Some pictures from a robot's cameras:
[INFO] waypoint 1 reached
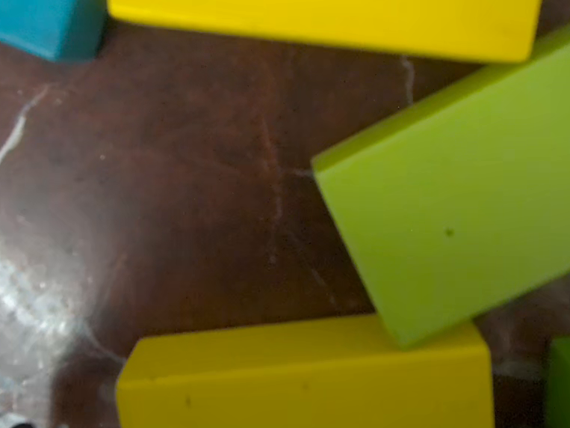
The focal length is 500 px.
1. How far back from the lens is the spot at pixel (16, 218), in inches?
Along the camera's viewing axis, the spot at pixel (16, 218) is 3.7 inches out.
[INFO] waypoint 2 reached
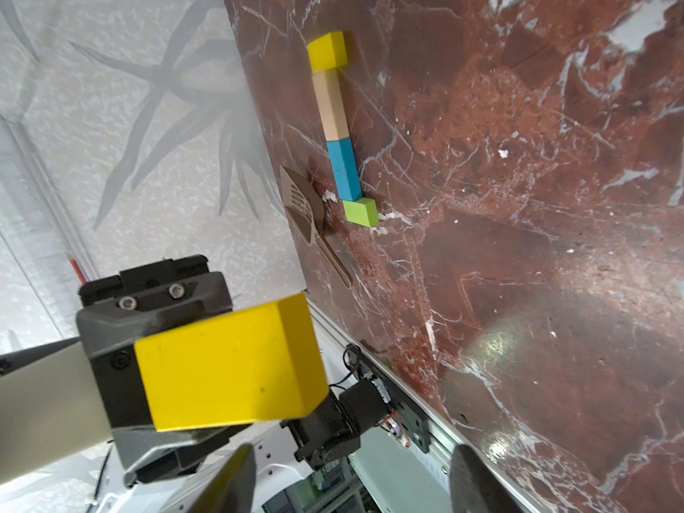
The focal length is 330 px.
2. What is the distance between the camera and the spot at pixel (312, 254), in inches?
The camera sees the spot at pixel (312, 254) at a depth of 23.7 inches.
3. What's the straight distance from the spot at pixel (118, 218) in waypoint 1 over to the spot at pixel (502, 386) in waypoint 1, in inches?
distance from the spot at pixel (118, 218) in waypoint 1 to the spot at pixel (502, 386) in waypoint 1 is roughly 3.1 inches
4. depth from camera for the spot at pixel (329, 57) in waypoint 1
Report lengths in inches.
Measured from the camera, the spot at pixel (329, 57) in waypoint 1 is 3.3 inches away.
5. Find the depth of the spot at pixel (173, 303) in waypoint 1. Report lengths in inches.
The spot at pixel (173, 303) in waypoint 1 has a depth from the camera of 3.8 inches.
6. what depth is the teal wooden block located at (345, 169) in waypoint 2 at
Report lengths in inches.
In camera coordinates, the teal wooden block located at (345, 169) in waypoint 2 has a depth of 13.9 inches.
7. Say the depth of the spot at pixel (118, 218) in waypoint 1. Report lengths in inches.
The camera sees the spot at pixel (118, 218) in waypoint 1 at a depth of 3.7 inches.
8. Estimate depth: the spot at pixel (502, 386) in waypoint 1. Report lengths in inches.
The camera is separated from the spot at pixel (502, 386) in waypoint 1 by 4.0 inches.
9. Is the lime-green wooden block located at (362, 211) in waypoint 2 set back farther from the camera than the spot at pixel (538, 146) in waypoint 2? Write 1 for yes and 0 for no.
1
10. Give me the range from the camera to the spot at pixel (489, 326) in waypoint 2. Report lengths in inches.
The camera is separated from the spot at pixel (489, 326) in waypoint 2 by 10.5 inches.
